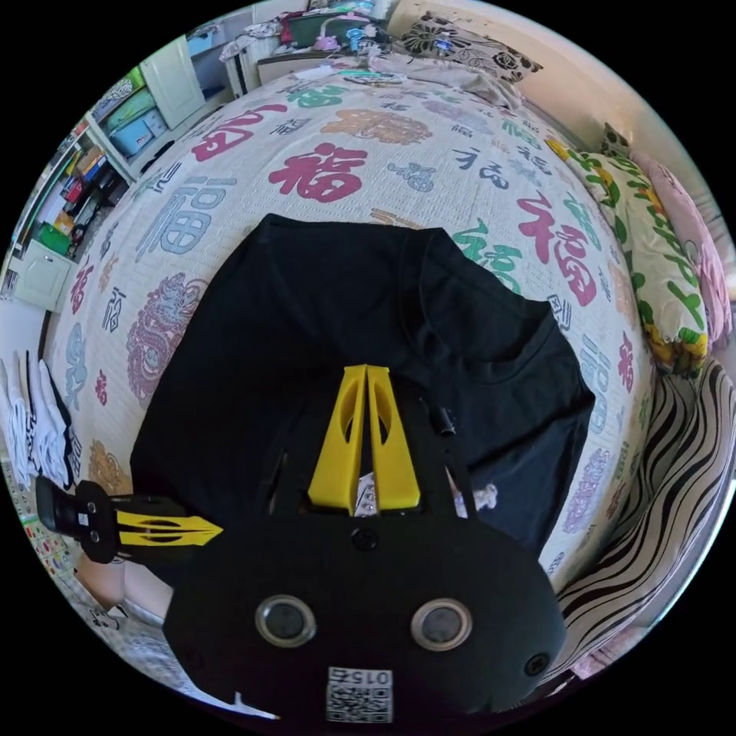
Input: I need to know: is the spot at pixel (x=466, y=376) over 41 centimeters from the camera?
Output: no
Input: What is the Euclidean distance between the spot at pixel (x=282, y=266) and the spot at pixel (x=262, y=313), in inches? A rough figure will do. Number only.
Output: 2
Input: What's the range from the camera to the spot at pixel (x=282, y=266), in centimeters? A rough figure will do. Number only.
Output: 17
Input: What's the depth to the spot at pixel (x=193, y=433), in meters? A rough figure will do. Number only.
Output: 0.16
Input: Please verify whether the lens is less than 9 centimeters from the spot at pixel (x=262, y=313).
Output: no
